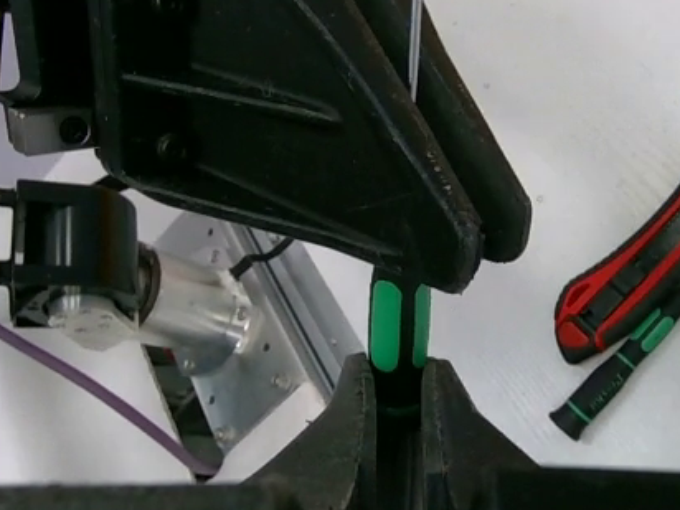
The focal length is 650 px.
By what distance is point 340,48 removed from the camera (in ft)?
0.37

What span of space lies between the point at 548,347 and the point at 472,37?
8.64 inches

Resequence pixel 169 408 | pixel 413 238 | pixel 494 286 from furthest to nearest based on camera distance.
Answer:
1. pixel 169 408
2. pixel 494 286
3. pixel 413 238

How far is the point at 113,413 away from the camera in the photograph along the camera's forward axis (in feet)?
1.78

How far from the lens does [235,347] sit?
47.1 centimetres

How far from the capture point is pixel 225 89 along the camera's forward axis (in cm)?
13.0

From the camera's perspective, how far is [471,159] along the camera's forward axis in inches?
4.78

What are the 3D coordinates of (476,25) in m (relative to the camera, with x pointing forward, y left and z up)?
(0.437, -0.093, 0.156)

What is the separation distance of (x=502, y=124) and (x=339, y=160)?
308 mm

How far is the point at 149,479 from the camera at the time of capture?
1.631ft

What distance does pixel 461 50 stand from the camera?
0.44m

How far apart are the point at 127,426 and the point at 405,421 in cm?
45.0

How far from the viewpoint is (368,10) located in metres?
0.13

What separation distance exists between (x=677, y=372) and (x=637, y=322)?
0.03m

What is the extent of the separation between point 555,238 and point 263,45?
0.28 meters

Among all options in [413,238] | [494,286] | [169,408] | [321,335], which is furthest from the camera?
[169,408]

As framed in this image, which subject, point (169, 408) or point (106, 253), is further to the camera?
point (169, 408)

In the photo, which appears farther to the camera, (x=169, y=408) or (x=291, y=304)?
(x=169, y=408)

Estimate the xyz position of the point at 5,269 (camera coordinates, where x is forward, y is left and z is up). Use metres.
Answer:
(0.353, 0.172, -0.008)

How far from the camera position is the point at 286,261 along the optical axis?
0.48 m

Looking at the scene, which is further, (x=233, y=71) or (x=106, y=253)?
(x=106, y=253)

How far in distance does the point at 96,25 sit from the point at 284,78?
4.1cm

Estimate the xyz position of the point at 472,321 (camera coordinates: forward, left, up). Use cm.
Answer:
(37.8, -7.9, -3.9)
